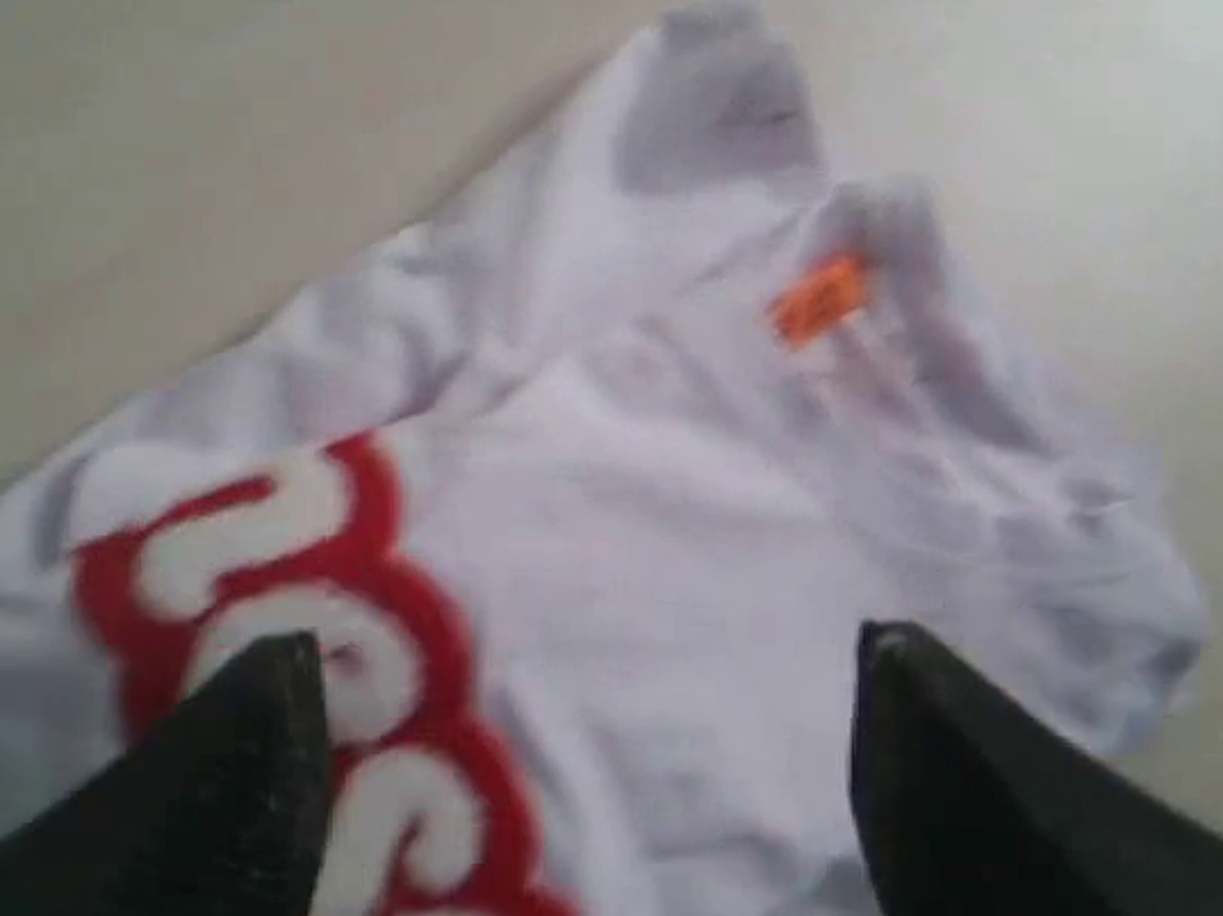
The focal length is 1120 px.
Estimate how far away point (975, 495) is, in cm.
34.5
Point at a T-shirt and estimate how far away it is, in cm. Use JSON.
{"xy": [588, 598], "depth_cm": 28.0}
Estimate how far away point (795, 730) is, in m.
0.30
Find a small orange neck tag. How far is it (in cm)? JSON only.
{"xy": [832, 290], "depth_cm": 34.2}
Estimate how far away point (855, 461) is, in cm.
33.7
